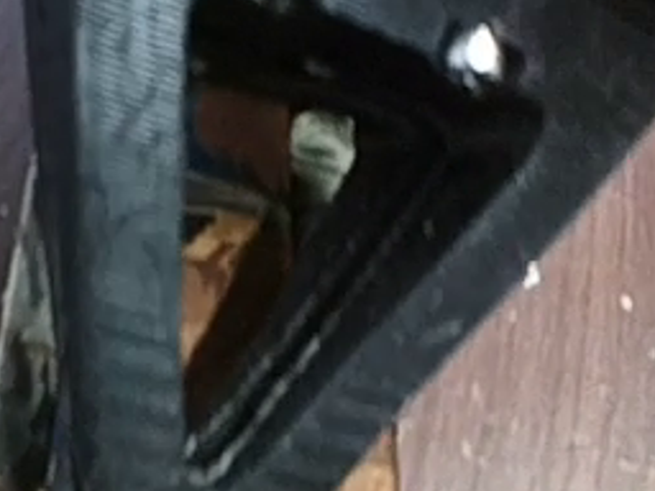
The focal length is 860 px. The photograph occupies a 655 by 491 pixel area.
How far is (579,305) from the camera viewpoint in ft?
0.509

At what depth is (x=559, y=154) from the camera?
80mm

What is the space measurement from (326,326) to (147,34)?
1.40 inches

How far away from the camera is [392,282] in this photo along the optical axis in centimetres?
8.3

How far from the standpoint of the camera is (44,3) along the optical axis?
0.215ft

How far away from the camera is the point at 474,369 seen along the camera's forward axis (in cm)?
14.1

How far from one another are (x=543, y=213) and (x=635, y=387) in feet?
0.256

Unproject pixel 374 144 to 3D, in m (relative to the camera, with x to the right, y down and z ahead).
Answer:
(0.005, -0.011, 0.096)

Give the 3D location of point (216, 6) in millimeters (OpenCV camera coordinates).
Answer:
(-9, -20, 70)

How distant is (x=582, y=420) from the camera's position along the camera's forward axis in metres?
0.140

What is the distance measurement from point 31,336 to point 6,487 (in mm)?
24

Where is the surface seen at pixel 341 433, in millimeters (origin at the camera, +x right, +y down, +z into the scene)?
(2, 18, 83)

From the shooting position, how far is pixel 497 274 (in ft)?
0.273

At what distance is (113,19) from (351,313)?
0.038 m

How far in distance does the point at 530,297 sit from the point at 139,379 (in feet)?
0.314

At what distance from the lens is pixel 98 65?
6.2cm

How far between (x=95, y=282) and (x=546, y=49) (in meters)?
0.045

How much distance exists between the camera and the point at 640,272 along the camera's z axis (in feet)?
0.541
